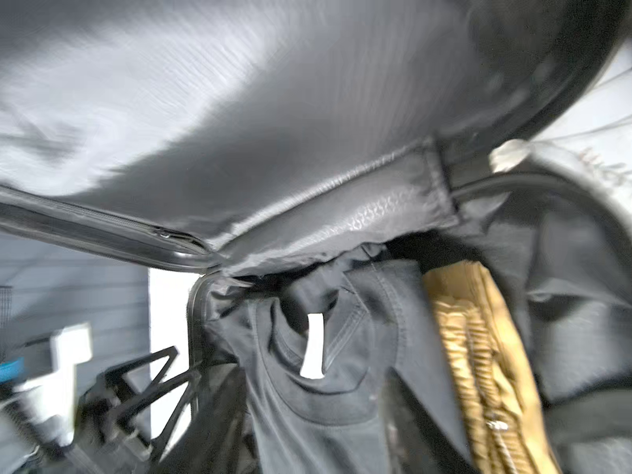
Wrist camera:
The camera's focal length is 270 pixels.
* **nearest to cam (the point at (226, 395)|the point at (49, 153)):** point at (226, 395)
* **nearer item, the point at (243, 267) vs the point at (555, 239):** point at (555, 239)
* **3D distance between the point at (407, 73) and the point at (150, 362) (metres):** 0.396
